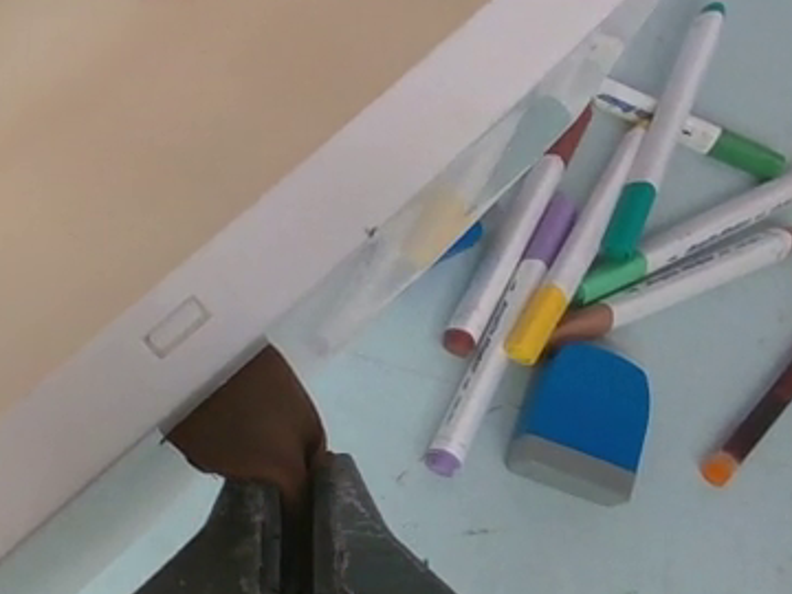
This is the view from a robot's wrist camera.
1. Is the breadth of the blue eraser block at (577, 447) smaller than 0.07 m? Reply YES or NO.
YES.
